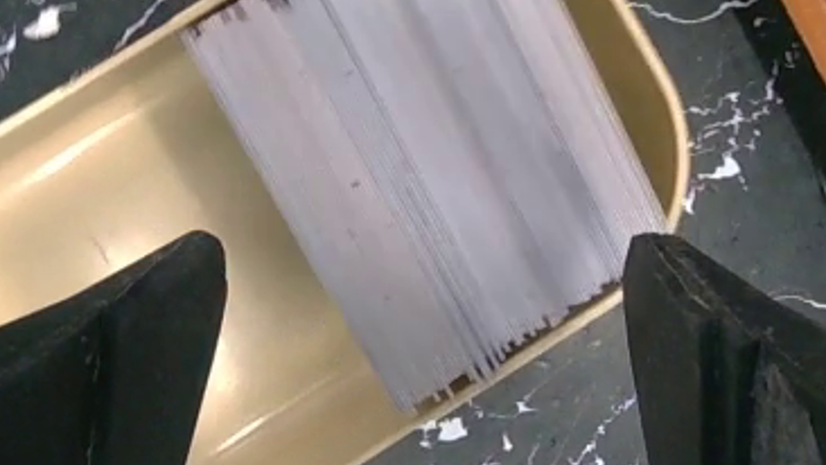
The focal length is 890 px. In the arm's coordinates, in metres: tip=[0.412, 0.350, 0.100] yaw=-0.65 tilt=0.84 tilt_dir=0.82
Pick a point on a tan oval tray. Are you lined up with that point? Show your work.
Tan oval tray: pixel (125, 159)
Going straight down, the gripper lands at: (412, 227)
Error right in the image ≈ -0.065 m
Error up in the image ≈ 0.010 m
Image right, in the arm's axes = (cos(yaw), sin(yaw)) = (cos(-0.65), sin(-0.65)) = (0.796, -0.605)
Image up, in the arm's axes = (-sin(yaw), cos(yaw)) = (0.605, 0.796)
Move = error right × image right + error up × image up = -0.065 × (0.796, -0.605) + 0.010 × (0.605, 0.796) = (-0.046, 0.047) m
Goal = tip + move = (0.412, 0.350) + (-0.046, 0.047) = (0.366, 0.397) m
Length of the move = √((-0.046)² + 0.047²) = 0.066 m
Lined up (within 0.02 m)? 0.066 ≥ 0.02, so no
